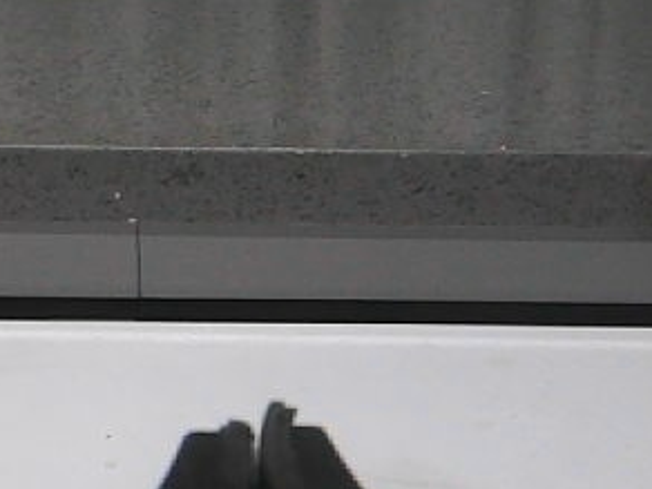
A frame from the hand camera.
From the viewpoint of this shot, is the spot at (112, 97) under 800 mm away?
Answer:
yes
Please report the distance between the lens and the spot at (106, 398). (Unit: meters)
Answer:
Close to 0.489 m.
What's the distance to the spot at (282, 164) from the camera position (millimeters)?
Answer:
509 mm from the camera.
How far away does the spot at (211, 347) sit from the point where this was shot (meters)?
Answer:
0.531 m from the camera.
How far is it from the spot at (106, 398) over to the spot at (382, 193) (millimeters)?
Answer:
About 160 mm.
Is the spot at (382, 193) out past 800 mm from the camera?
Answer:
no
